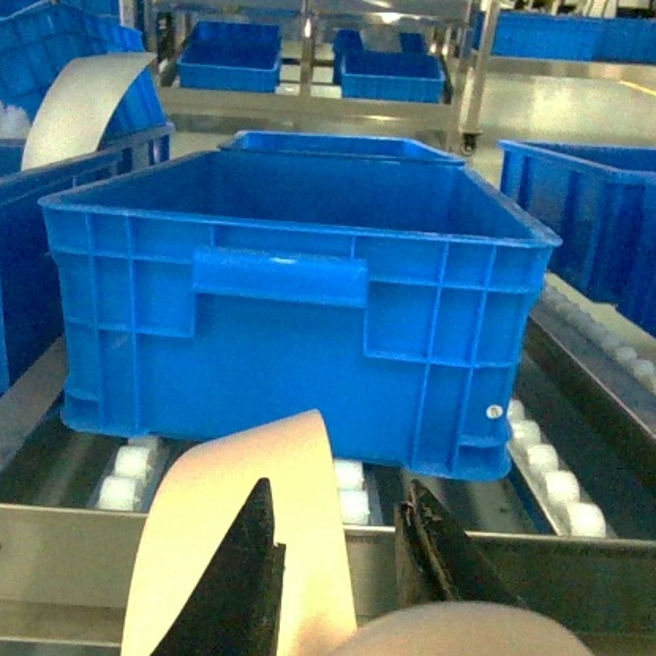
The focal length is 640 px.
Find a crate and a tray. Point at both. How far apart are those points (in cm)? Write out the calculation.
Crate: at (293, 301), depth ≈ 38.6 cm
Tray: at (293, 359), depth ≈ 40.4 cm
Offset in the image plane ≈ 3.6 cm
Depth offset = 40.4 − 38.6 = 1.8 cm
Total distance = √(offset in the image plane² + depth offset²) = √(3.6² + 1.8²) = 4.0 cm
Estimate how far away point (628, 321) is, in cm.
79.7
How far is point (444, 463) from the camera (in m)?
0.420
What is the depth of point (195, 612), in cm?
7.0
